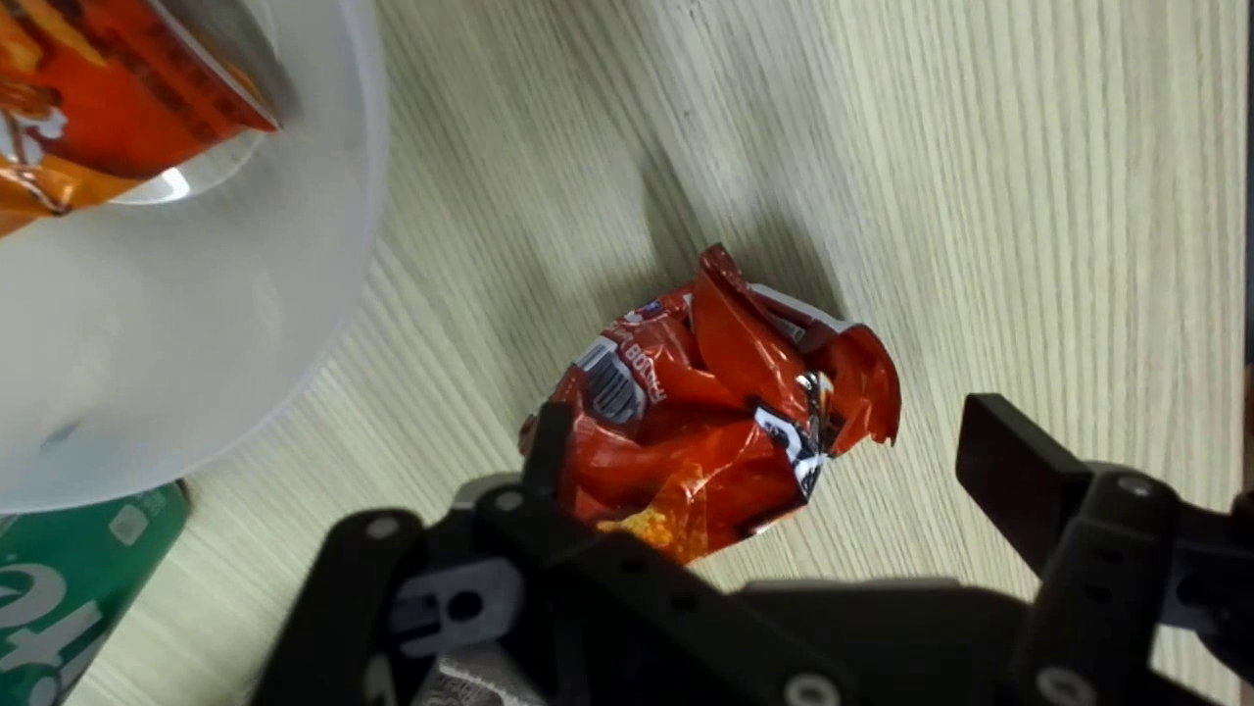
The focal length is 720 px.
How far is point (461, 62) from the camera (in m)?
0.21
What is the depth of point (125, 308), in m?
0.23
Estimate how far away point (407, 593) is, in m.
0.10
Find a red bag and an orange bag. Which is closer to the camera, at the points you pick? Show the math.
Red bag: at (710, 412), depth ≈ 22.6 cm
Orange bag: at (129, 123), depth ≈ 18.2 cm
Comparison: 18.2 < 22.6
Closer to the camera: orange bag
